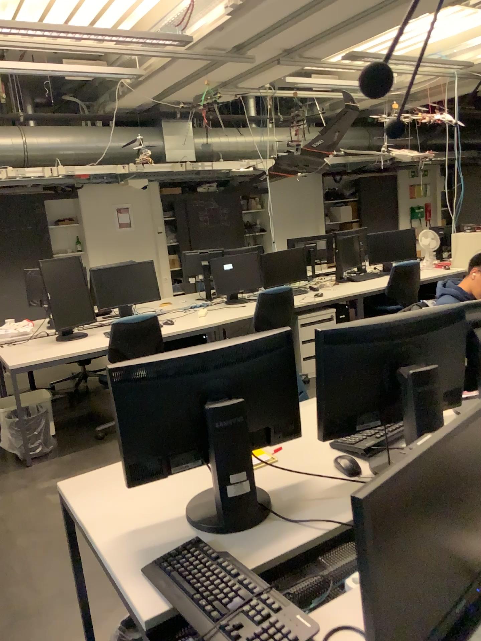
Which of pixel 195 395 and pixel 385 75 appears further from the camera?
pixel 195 395

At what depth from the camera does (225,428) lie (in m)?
1.40

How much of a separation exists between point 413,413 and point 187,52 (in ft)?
11.9

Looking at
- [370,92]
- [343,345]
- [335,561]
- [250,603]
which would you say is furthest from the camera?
[343,345]

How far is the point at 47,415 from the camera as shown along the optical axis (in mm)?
3822

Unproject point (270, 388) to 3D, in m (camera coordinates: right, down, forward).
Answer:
(0.09, 0.22, 1.57)

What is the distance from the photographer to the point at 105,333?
409cm

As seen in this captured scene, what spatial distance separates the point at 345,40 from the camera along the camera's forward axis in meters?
4.13

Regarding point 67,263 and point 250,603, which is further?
point 67,263

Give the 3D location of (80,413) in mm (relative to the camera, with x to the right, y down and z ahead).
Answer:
(-1274, 798, 4258)

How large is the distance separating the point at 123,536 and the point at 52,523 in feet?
5.48

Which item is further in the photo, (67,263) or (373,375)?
(67,263)

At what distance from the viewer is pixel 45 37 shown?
336 cm

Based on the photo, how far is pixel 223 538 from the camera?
1.39 meters

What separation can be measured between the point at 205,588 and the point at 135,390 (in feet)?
1.66

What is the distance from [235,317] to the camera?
15.2 ft

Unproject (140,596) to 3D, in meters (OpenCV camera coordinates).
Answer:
(-0.23, 0.65, 1.23)

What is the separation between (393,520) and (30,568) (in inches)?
87.6

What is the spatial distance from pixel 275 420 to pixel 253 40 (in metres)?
3.25

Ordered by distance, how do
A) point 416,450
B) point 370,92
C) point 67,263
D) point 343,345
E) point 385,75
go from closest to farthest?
1. point 385,75
2. point 370,92
3. point 416,450
4. point 343,345
5. point 67,263

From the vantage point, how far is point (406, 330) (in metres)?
1.64

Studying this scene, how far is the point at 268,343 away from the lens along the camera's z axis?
1562 millimetres

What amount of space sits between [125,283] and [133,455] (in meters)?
3.23
